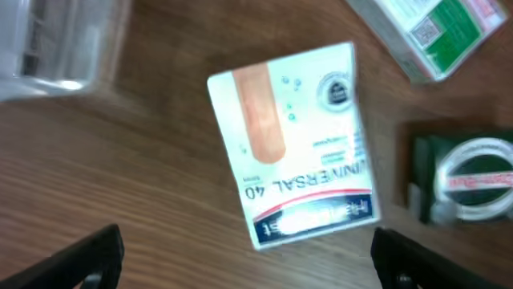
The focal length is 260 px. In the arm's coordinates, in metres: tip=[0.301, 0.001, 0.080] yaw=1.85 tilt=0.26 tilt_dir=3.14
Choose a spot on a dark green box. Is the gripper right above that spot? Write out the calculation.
Dark green box: pixel (465, 177)
Going straight down, the gripper lands at: (247, 186)
Gap right in the picture ~ 0.140 m
Gap up in the picture ~ 0.002 m
Picture right, in the arm's axes = (cos(yaw), sin(yaw)) = (cos(1.85), sin(1.85)) = (-0.276, 0.961)
Picture up, in the arm's axes = (-sin(yaw), cos(yaw)) = (-0.961, -0.276)
Move = gap right * picture right + gap up * picture up = 0.140 * (-0.276, 0.961) + 0.002 * (-0.961, -0.276) = (-0.041, 0.134) m
Goal = tip + move = (0.301, 0.001) + (-0.041, 0.134) = (0.260, 0.135) m
Length of the move = sqrt((-0.041)**2 + 0.134**2) = 0.140 m
Lined up (within 0.02 m)? 0.140 >= 0.02, so no
